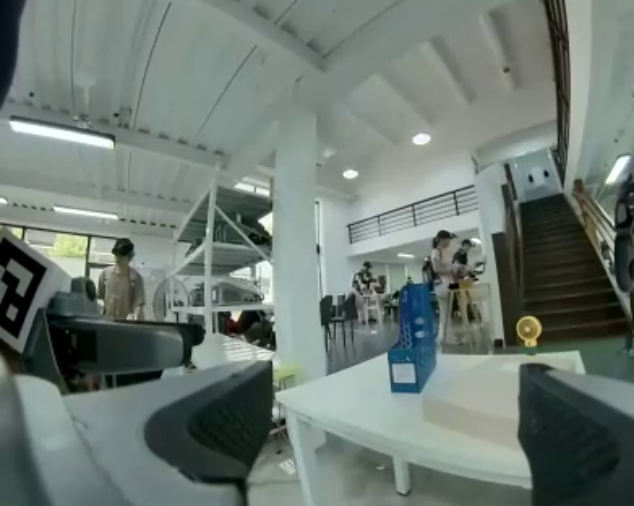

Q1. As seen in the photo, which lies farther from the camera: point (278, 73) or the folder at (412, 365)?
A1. point (278, 73)

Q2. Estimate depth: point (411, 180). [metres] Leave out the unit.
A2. 7.80

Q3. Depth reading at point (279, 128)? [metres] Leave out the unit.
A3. 2.10

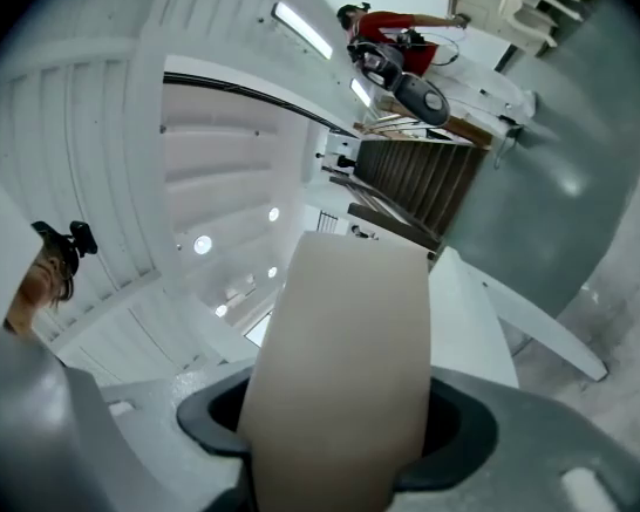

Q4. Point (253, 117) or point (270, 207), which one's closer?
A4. point (253, 117)

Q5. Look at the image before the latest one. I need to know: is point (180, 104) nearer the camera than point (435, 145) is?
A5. yes

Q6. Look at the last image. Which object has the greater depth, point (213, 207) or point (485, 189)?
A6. point (213, 207)

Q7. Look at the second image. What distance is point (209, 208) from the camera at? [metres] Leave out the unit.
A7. 5.66

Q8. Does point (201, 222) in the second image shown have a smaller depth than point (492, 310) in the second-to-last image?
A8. no

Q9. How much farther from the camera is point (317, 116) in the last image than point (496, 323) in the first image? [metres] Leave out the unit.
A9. 1.89

